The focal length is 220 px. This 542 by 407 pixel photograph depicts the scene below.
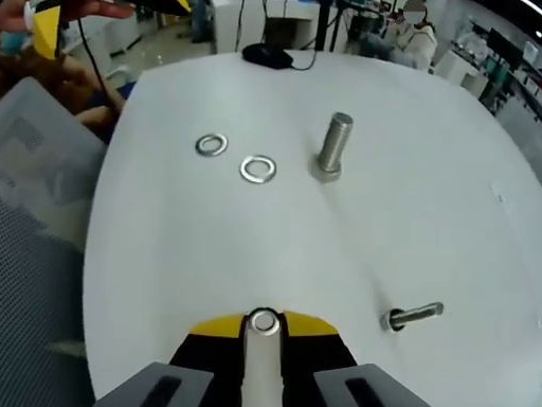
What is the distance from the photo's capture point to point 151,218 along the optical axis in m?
0.18

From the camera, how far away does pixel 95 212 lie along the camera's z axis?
0.18 metres

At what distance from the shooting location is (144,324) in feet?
0.44

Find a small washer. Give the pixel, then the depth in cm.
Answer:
[265,320], 12.9 cm

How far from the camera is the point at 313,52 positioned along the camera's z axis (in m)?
0.45

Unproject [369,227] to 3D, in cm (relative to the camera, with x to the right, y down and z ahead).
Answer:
(9.2, 2.1, 19.3)

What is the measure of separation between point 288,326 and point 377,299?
0.342 feet

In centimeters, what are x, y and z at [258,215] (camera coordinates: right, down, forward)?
(-1.0, 1.0, 19.2)

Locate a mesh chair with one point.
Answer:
[4,273]

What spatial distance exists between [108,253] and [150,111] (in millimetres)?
222

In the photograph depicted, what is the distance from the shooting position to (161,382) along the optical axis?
43 millimetres

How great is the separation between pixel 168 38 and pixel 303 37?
3059 mm

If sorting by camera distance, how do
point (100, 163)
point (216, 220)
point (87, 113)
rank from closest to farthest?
point (216, 220)
point (100, 163)
point (87, 113)

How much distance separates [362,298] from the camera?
156 millimetres

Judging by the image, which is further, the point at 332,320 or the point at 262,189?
the point at 262,189

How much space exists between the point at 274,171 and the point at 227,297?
12.7 cm

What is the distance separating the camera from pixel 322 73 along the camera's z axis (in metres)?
0.37

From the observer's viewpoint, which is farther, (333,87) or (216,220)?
(333,87)

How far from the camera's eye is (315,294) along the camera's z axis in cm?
15.7
